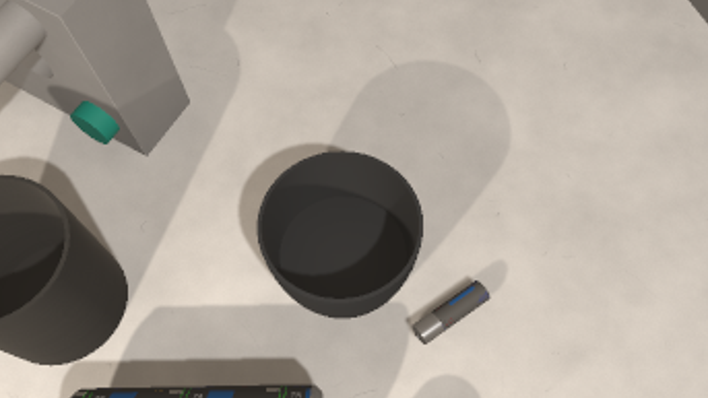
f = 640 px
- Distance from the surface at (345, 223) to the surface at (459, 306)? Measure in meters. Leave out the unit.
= 0.09
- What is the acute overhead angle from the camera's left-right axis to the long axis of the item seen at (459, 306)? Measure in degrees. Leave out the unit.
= 35
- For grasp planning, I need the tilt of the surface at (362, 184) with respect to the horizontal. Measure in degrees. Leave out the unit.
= 82
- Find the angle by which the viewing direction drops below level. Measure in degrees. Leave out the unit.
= 64
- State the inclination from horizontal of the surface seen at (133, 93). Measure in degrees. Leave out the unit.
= 90
